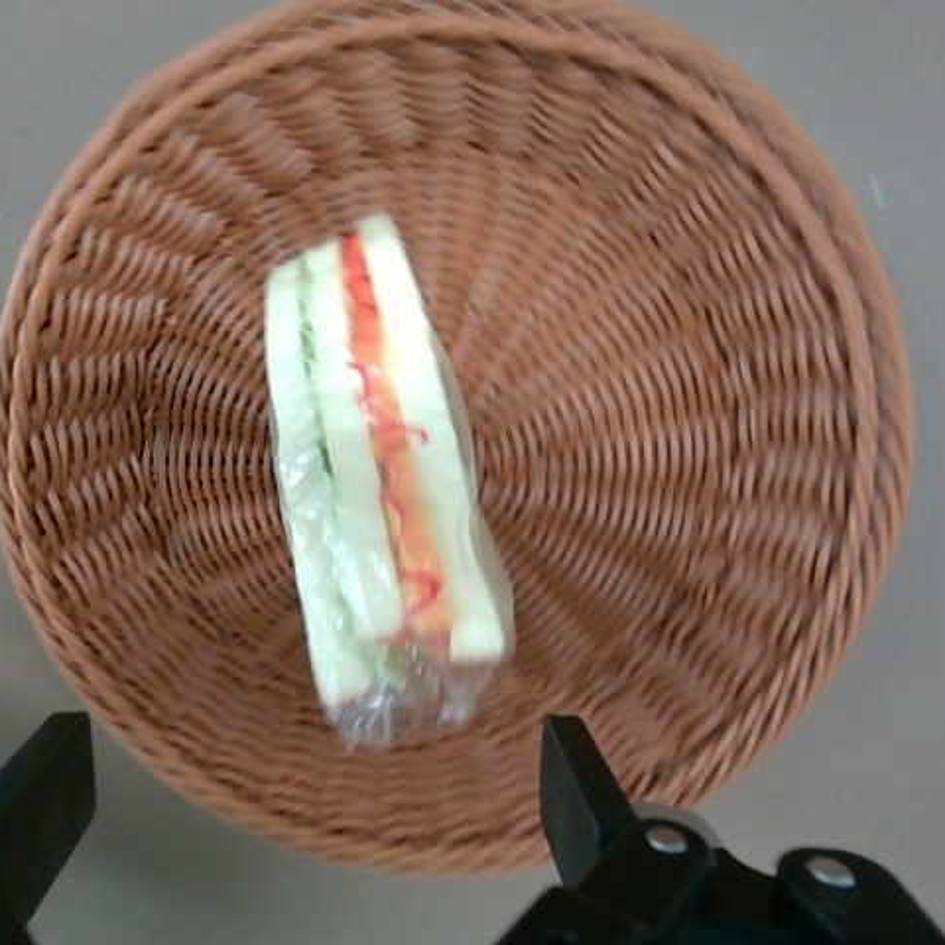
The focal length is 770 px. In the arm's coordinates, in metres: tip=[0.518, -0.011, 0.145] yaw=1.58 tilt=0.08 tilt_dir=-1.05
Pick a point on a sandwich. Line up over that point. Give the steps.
Sandwich: pixel (378, 495)
Going straight down, the gripper lands at: (342, 653)
Offset right in the picture ≈ 0.009 m
Offset up in the picture ≈ 0.042 m
Picture right, in the arm's axes = (cos(yaw), sin(yaw)) = (cos(1.58), sin(1.58)) = (-0.009, 1.000)
Picture up, in the arm's axes = (-sin(yaw), cos(yaw)) = (-1.000, -0.009)
Move = offset right × picture right + offset up × picture up = 0.009 × (-0.009, 1.000) + 0.042 × (-1.000, -0.009) = (-0.042, 0.009) m
Target = tip + move = (0.518, -0.011) + (-0.042, 0.009) = (0.476, -0.002) m
Length of the move = √((-0.042)² + 0.009²) = 0.043 m
Lined up already (within 0.02 m)? 0.043 ≥ 0.02, so no
